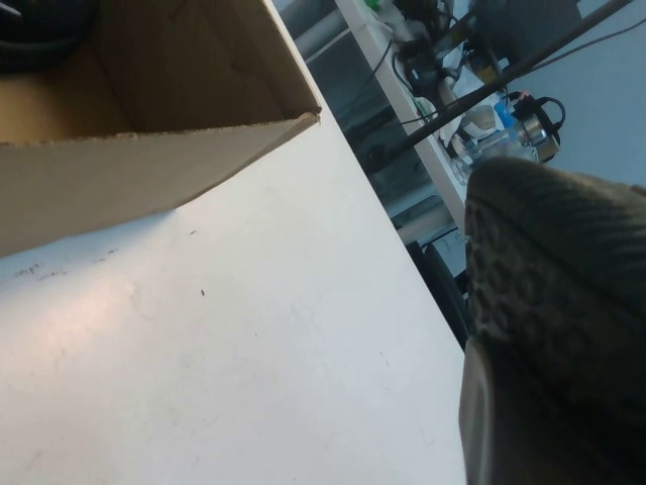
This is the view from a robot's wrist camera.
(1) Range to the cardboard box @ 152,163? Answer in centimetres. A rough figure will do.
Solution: The camera is 26 centimetres from the cardboard box @ 152,163.
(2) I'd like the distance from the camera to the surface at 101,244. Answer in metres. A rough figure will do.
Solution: It's about 0.36 metres away.
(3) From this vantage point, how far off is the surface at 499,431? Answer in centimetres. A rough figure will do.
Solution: Estimated at 8 centimetres.
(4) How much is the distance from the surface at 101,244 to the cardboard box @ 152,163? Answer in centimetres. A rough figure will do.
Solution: I get 11 centimetres.
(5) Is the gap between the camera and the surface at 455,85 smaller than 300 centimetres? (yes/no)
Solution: yes
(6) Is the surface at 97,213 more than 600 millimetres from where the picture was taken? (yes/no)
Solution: no
